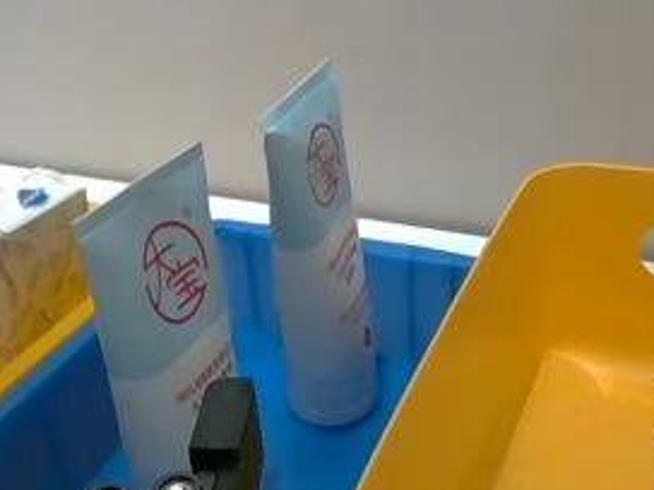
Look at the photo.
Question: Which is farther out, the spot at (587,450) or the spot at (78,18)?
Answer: spot at (78,18)

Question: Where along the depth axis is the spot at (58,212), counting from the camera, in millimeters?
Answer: 491

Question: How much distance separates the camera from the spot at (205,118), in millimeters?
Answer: 701

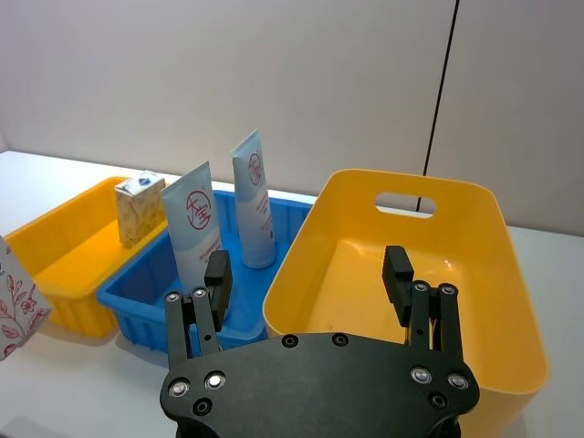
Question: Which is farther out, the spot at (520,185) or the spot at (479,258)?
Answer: spot at (520,185)

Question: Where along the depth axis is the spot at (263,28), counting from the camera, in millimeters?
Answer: 538

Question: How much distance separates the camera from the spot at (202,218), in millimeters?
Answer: 336

